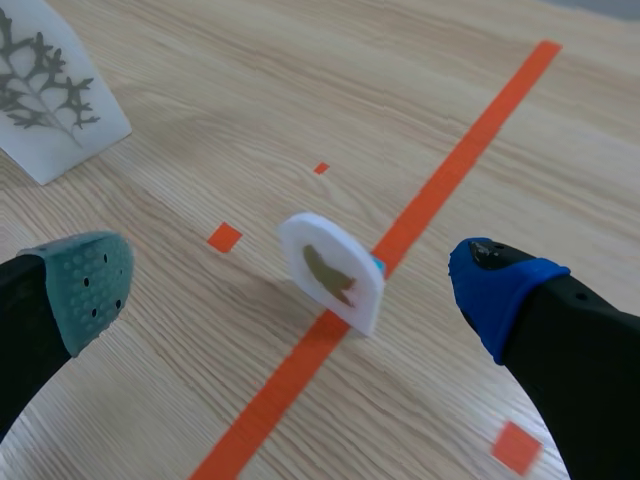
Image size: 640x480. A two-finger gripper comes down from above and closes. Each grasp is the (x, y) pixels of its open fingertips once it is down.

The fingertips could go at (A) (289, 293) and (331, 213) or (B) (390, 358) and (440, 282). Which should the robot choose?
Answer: A

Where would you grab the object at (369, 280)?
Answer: [[304, 294], [359, 230]]

